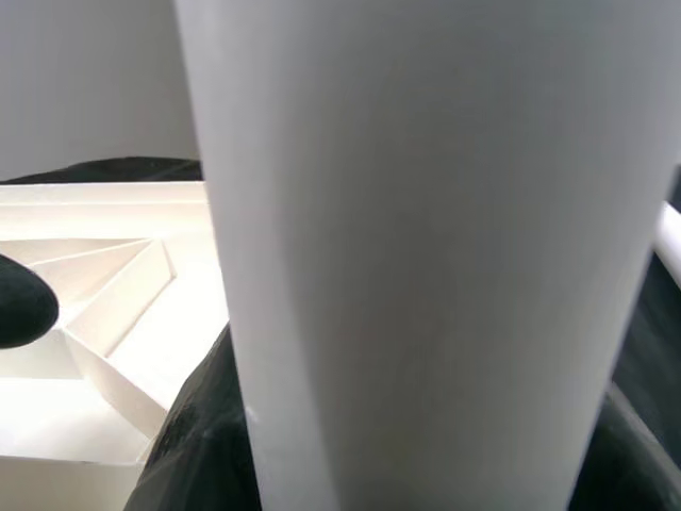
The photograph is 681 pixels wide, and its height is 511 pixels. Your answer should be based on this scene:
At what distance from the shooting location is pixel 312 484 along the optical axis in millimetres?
61

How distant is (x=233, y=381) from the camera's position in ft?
0.210

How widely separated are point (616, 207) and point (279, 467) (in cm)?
5.5

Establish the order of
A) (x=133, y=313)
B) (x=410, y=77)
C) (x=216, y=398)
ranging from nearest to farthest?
(x=410, y=77) < (x=216, y=398) < (x=133, y=313)

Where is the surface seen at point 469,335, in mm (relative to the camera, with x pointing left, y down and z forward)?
(-16, 10, 52)

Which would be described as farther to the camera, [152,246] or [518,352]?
[152,246]

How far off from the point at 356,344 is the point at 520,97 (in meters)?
0.033

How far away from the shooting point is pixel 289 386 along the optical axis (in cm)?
5.8

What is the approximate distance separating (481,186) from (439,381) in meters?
0.025

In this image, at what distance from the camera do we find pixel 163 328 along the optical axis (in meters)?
0.255

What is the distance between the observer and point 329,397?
57mm

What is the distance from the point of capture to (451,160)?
0.044 metres

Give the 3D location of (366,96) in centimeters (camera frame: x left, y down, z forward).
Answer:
(-0.3, -1.5, 4.3)

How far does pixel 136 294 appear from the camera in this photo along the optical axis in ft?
0.922

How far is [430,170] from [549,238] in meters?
0.016

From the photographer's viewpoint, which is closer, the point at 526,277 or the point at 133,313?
the point at 526,277

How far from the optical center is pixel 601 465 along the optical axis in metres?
0.062

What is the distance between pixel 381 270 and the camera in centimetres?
4.9

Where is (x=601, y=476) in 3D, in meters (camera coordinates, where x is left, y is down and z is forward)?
(-0.038, 0.033, 0.062)

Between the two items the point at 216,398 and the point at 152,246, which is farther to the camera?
the point at 152,246

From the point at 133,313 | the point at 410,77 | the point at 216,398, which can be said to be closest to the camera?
the point at 410,77

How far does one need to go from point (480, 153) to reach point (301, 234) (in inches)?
0.85
